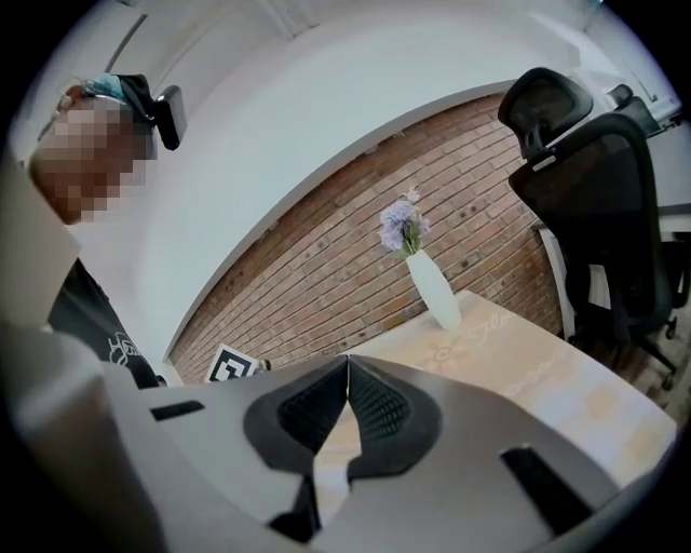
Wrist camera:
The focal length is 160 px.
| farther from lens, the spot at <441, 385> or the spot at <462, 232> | the spot at <462, 232> |
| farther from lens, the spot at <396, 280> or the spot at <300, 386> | the spot at <396, 280> |
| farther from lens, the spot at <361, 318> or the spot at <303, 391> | the spot at <361, 318> |
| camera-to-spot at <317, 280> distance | 79.0 cm |
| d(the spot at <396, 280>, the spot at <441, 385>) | 65.5 cm |
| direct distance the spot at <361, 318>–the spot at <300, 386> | 71.0 cm |
